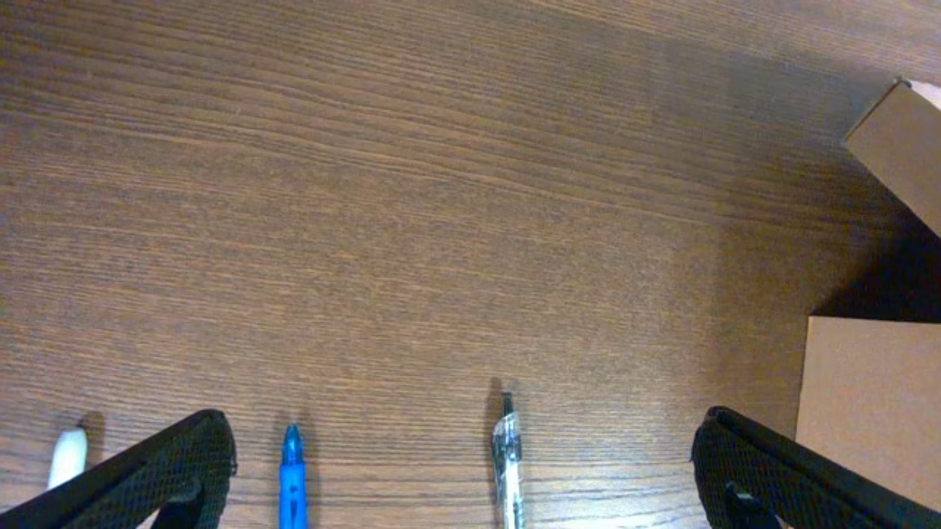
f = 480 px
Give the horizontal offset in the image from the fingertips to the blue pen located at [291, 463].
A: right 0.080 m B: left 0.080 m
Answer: B
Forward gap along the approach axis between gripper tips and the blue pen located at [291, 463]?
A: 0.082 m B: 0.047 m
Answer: A
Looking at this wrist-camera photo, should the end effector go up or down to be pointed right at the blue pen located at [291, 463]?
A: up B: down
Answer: B
